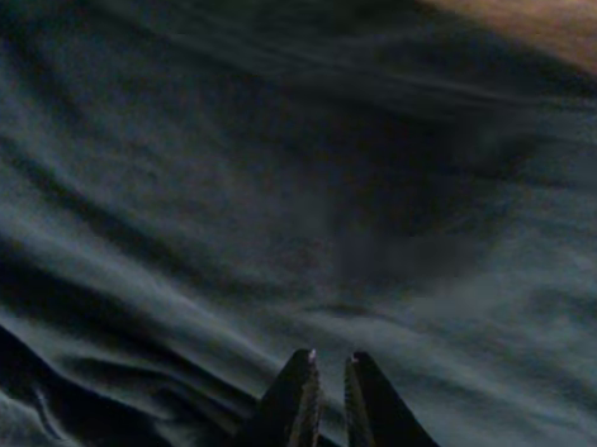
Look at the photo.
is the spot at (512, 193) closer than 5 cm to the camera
No.
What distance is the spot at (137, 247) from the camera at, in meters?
0.149 m.
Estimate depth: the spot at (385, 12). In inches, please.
3.7 in.
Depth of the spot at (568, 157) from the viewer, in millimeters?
95 mm.
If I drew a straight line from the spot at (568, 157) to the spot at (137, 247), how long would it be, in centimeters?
13.6 cm.
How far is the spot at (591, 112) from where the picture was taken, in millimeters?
87 mm.
